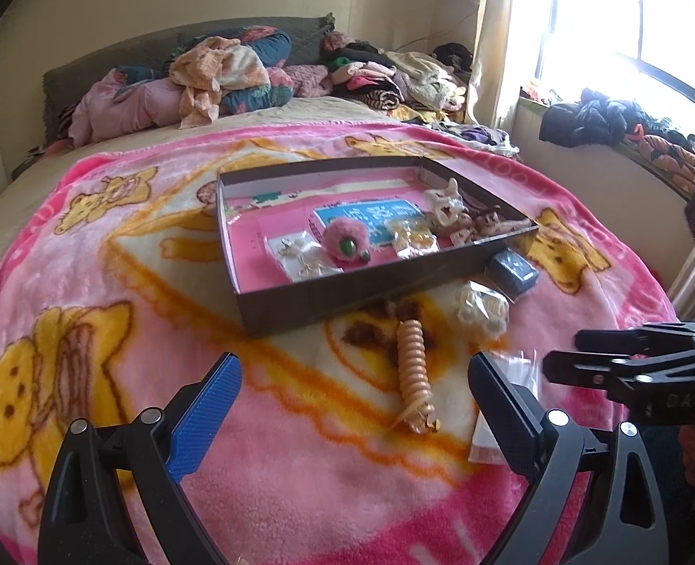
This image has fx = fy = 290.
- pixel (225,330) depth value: 18.6 centimetres
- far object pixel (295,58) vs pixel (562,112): pixel (295,58)
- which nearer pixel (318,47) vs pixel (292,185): pixel (292,185)
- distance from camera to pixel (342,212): 31.3 centimetres
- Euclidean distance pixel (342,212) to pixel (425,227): 9.2 centimetres
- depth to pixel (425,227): 28.0 centimetres
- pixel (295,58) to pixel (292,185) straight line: 182.3 centimetres
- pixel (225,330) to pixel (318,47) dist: 213.8 centimetres
